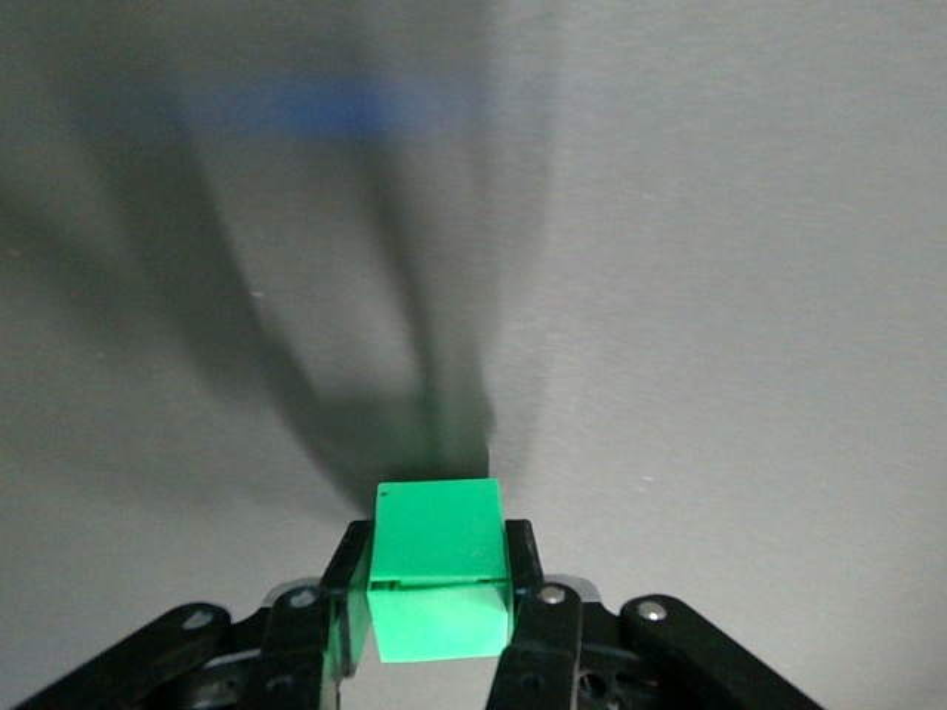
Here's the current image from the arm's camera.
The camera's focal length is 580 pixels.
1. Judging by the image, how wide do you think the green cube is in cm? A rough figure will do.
3 cm
